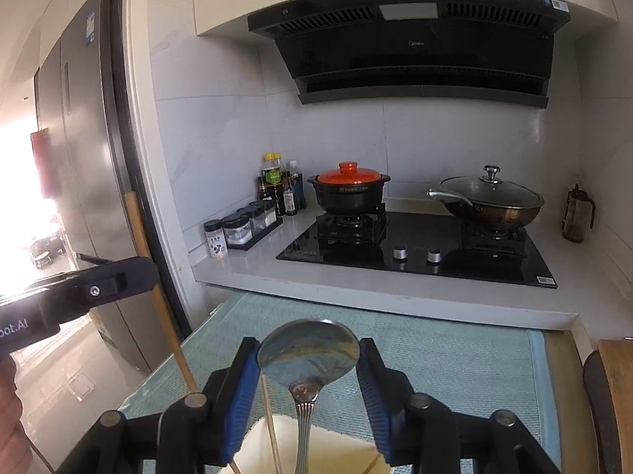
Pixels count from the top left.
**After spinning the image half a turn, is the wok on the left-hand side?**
yes

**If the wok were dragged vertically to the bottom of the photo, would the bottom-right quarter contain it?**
yes

